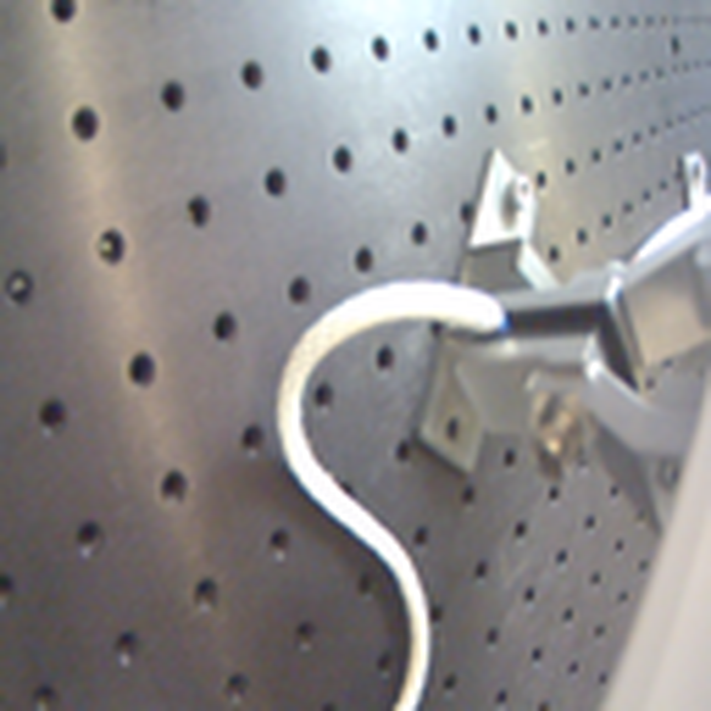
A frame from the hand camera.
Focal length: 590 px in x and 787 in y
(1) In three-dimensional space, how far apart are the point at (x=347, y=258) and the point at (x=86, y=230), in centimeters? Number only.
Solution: 7.6
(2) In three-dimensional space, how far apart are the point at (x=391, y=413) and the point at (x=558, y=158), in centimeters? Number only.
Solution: 12.0
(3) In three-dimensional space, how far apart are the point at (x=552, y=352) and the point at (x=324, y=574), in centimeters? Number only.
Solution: 8.9
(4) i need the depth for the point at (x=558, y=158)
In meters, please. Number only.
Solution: 0.235
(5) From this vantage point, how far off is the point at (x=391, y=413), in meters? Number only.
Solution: 0.182
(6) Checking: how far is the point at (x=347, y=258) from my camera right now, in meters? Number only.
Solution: 0.171
